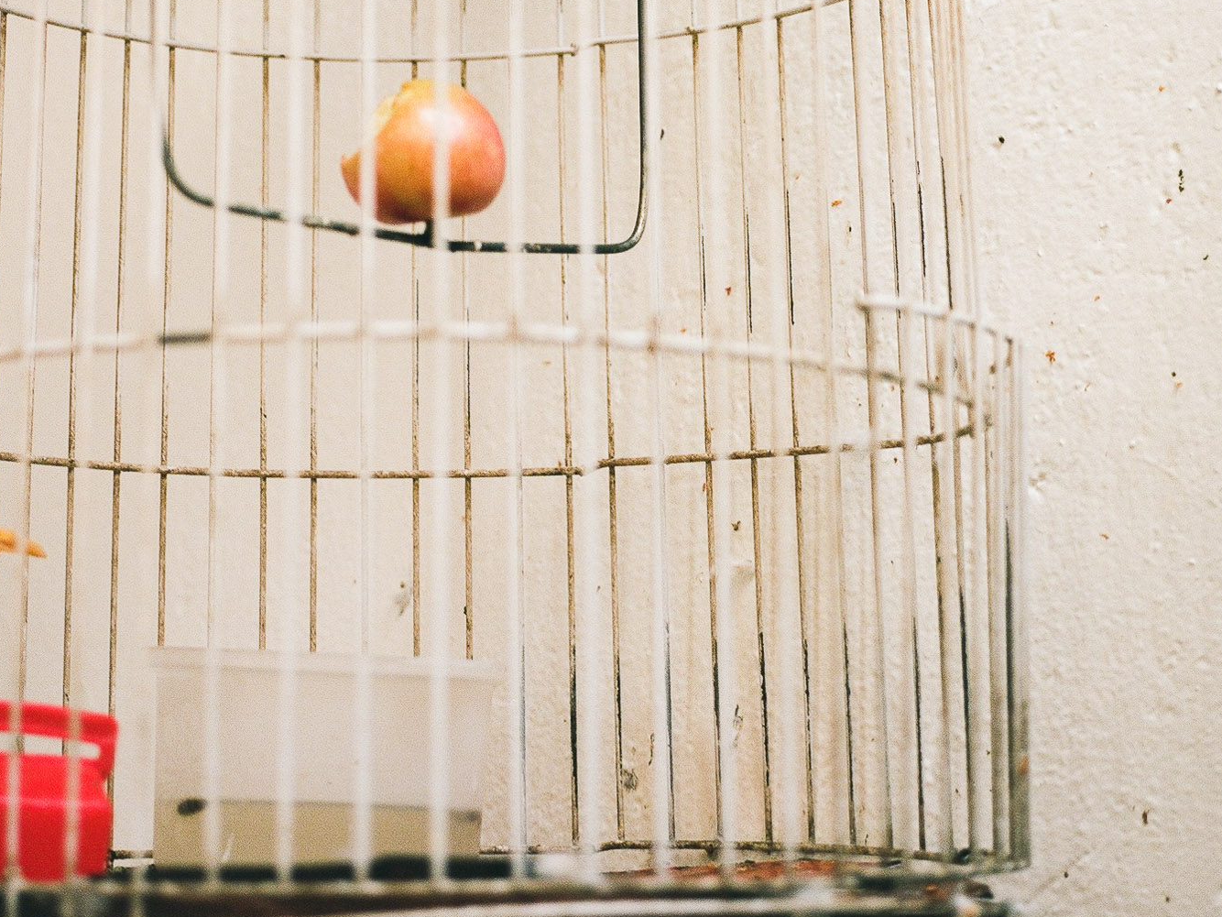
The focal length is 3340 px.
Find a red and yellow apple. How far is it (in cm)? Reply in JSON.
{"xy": [418, 155], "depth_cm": 116.0}
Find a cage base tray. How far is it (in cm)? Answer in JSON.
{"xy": [407, 901], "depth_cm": 101.2}
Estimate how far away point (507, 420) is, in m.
1.412
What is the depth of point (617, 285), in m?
1.406
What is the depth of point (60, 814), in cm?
107.0
